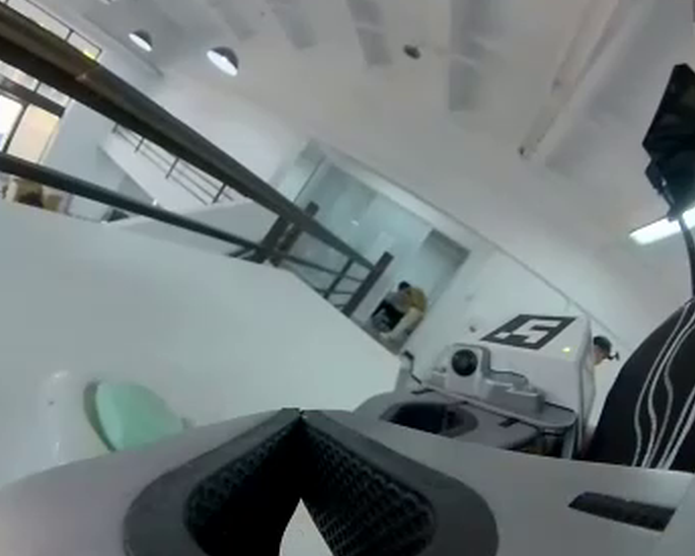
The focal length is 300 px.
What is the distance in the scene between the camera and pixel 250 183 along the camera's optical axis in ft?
3.101

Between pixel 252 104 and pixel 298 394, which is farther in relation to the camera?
pixel 252 104

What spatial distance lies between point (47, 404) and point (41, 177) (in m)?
0.595

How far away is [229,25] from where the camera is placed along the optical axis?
14.108ft

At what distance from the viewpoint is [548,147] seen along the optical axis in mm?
3381

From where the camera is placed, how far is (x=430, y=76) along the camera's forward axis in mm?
3829

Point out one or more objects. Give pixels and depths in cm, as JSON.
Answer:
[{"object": "soap", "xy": [128, 412], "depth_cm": 14.4}]

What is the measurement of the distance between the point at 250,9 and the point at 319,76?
5.321 ft

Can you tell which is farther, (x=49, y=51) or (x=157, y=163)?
(x=157, y=163)

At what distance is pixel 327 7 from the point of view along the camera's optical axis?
3403 mm

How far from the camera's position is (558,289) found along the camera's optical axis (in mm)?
3664

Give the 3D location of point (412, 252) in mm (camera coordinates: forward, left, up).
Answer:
(5786, -1223, 470)

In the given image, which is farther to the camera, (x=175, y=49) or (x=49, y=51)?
(x=175, y=49)

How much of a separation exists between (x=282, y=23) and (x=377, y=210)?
365.7cm

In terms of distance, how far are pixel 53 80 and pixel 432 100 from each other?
4807 millimetres

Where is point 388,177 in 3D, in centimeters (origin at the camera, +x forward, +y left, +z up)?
(427.7, -60.1, 142.4)

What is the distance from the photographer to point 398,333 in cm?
596.8

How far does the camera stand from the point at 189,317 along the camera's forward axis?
454 mm
